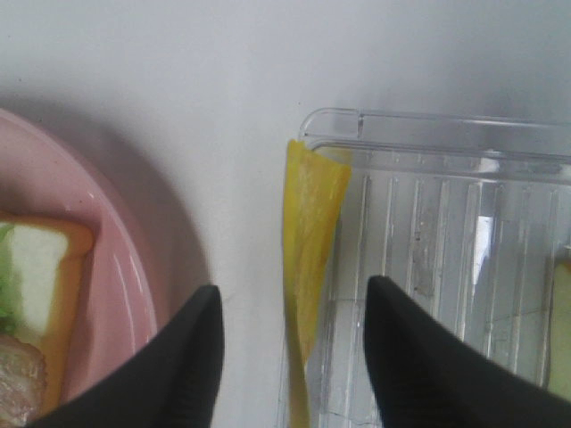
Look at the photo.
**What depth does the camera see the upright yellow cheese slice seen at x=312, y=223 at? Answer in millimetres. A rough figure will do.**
152mm

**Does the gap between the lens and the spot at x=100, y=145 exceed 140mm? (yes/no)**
yes

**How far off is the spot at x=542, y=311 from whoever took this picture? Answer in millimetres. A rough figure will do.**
192mm

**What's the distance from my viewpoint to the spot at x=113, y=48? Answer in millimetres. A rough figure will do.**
205mm

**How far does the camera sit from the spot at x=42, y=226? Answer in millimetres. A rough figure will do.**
188mm

